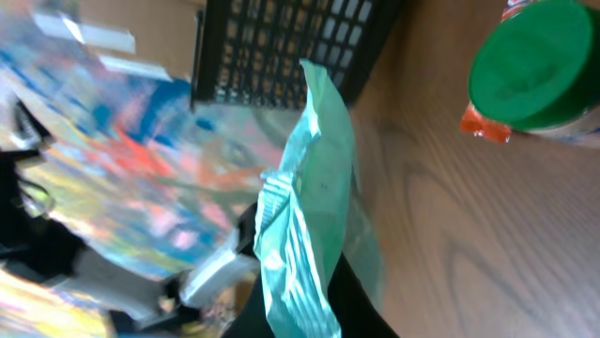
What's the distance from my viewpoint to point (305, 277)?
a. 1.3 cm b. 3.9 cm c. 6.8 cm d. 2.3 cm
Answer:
c.
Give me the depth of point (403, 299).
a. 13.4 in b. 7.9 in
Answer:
a.
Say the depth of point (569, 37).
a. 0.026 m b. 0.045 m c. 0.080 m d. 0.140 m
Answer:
d.
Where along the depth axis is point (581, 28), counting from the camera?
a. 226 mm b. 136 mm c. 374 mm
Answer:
b.
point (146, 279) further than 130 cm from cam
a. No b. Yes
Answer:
a.
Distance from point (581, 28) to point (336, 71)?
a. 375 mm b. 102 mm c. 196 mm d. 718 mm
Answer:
a.
